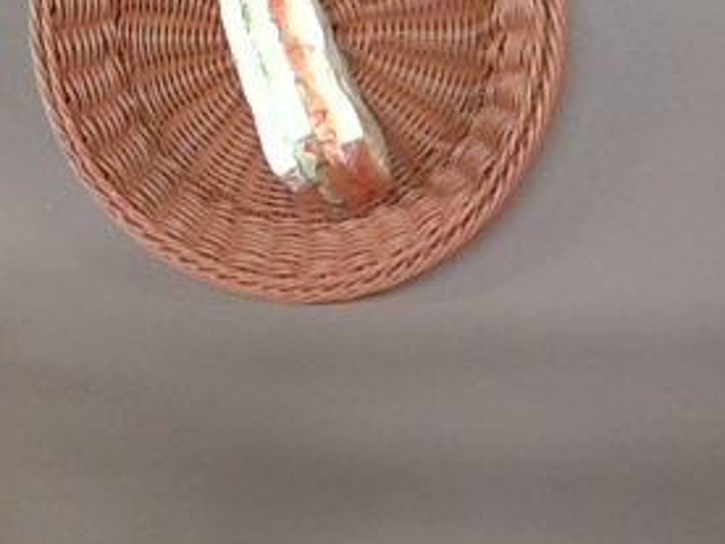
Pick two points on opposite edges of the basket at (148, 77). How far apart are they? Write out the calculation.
Actual size ≈ 28.9 cm
Edges: (32, 18), (563, 18)
Apparent size = 563 - 32 = 531 px
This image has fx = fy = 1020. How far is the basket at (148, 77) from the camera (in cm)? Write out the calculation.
Distance from the camera = focal length · actual size / apparent size = 1020 · 28.9 / 531 = 55.5 cm
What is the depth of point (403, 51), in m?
0.586
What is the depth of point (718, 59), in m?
0.575
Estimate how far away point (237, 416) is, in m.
0.672
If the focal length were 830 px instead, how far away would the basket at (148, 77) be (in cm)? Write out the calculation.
Distance from the camera = focal length · actual size / apparent size = 830 · 28.9 / 531 = 45.2 cm
